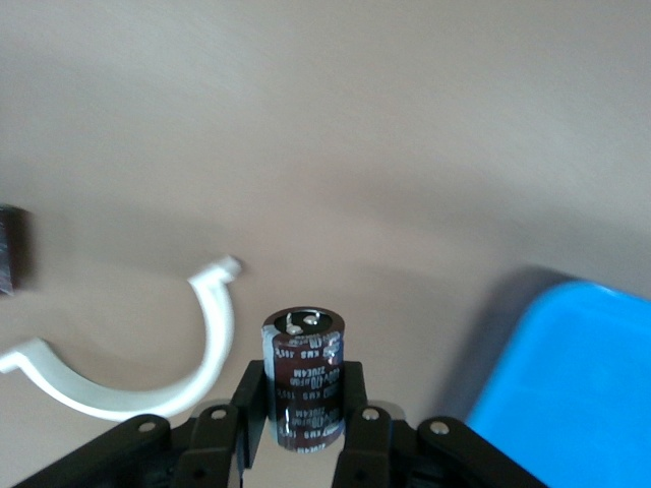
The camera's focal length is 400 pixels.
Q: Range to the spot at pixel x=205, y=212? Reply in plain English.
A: Maybe 11.0 in.
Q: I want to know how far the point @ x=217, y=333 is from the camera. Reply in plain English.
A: Somewhere near 11.3 in.
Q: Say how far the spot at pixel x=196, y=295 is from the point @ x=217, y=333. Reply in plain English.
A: Roughly 1.4 in.
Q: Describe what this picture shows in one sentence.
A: A black gripper is around a dark cylindrical component with pale printing, with a curved white piece to its left and a bright blue object to its right, over a plain beige-grey surface.
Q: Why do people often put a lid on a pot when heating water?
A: A lid traps heat and steam, so the water boils sooner.
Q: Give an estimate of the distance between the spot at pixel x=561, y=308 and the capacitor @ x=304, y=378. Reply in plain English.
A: Somewhere around 9.8 in.
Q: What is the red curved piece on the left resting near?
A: The curved piece on the left is white, not red, and it is near the black gripper.
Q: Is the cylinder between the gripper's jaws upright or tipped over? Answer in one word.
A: Upright
